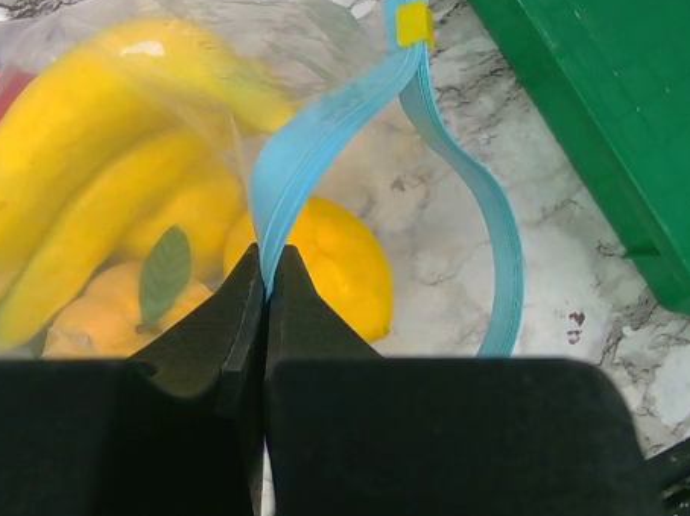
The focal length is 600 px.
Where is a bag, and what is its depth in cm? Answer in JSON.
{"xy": [116, 140], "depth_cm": 21.2}
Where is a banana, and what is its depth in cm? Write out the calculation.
Pixel: (142, 175)
Opposite edges: (63, 213), (108, 256)
Apparent span = sqrt((108 - 63)^2 + (256 - 213)^2) = 62 px
Physical span: about 2.5 cm
Distance from the camera = focal length * physical span / apparent span = 600 * 2.5 / 62 = 24.2 cm
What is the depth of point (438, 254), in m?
0.353
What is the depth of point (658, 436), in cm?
35.6
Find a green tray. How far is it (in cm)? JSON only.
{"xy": [642, 41], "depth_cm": 38.4}
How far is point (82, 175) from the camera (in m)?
0.217
